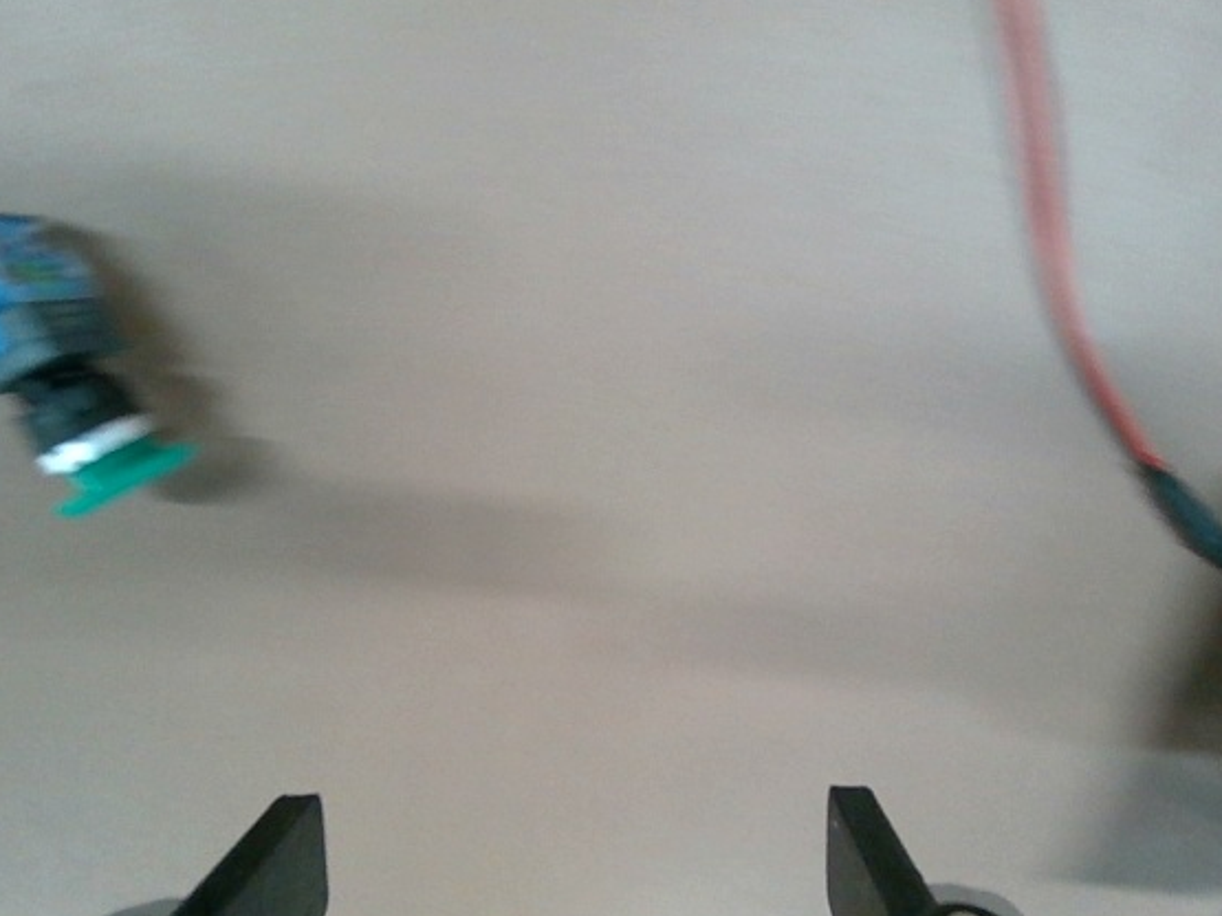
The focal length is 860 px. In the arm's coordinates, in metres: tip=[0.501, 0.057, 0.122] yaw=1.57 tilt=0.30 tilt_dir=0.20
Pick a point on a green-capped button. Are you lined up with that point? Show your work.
Green-capped button: pixel (51, 368)
Where the gripper would land: (578, 528)
Offset right in the picture ≈ -0.141 m
Offset up in the picture ≈ 0.067 m
Picture right, in the arm's axes = (cos(yaw), sin(yaw)) = (cos(1.57), sin(1.57)) = (0.001, 1.000)
Picture up, in the arm's axes = (-sin(yaw), cos(yaw)) = (-1.000, 0.001)
Move = offset right * picture right + offset up * picture up = -0.141 * (0.001, 1.000) + 0.067 * (-1.000, 0.001) = (-0.067, -0.141) m
New position = tip + move = (0.501, 0.057) + (-0.067, -0.141) = (0.434, -0.084) m
Length of the move = sqrt((-0.067)^2 + (-0.141)^2) = 0.156 m
Lined up (within 0.02 m)? 0.156 >= 0.02, so no
